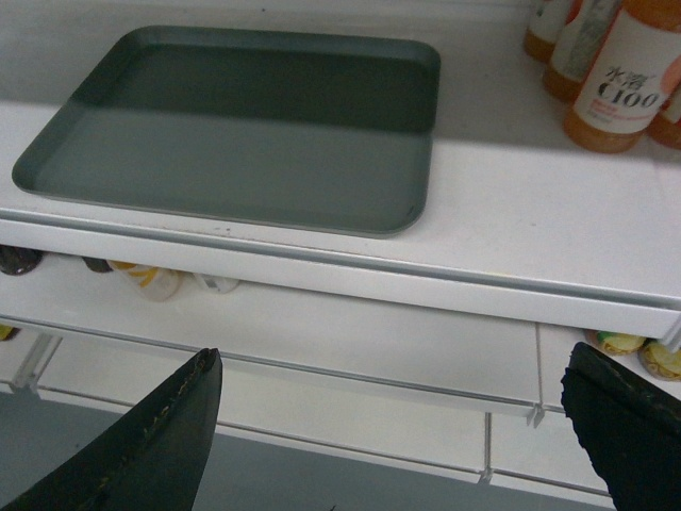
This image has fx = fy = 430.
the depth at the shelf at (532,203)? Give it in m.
Approximately 0.333 m.
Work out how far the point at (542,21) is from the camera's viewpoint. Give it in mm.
Approximately 401 mm.
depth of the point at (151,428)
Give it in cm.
Approximately 7.2 cm.
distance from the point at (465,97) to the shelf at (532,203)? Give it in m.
Approximately 0.137 m.
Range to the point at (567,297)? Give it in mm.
Approximately 293 mm.
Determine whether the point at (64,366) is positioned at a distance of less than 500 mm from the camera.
No.
